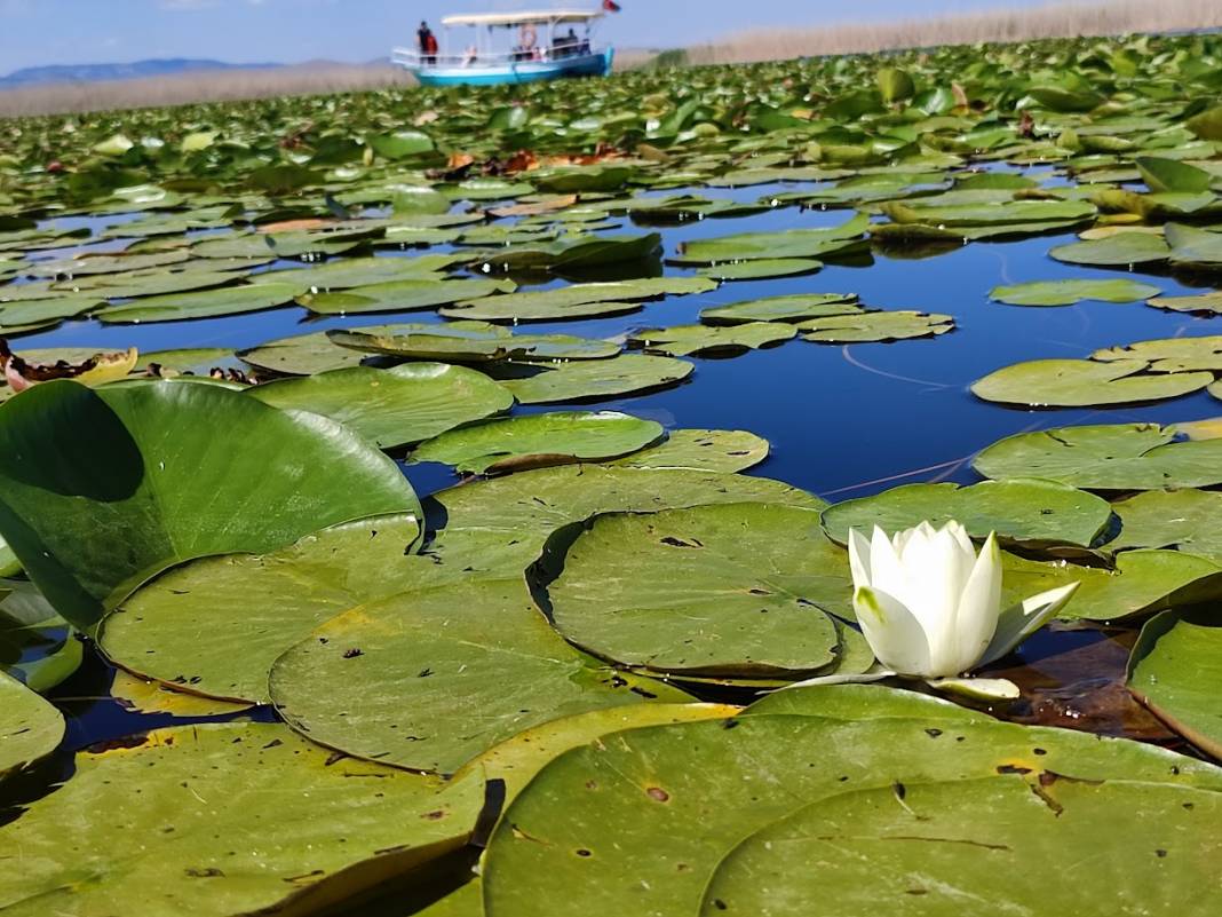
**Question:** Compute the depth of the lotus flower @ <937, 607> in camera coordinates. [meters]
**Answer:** Approx. 0.715m.

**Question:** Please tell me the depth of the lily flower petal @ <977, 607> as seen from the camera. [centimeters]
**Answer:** Approx. 71.4cm.

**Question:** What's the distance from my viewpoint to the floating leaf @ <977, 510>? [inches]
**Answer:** Approx. 34.5in.

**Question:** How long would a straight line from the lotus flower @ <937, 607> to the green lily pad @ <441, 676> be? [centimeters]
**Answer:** Approx. 21.2cm.

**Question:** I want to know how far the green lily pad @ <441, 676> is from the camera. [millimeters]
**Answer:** Approx. 756mm.

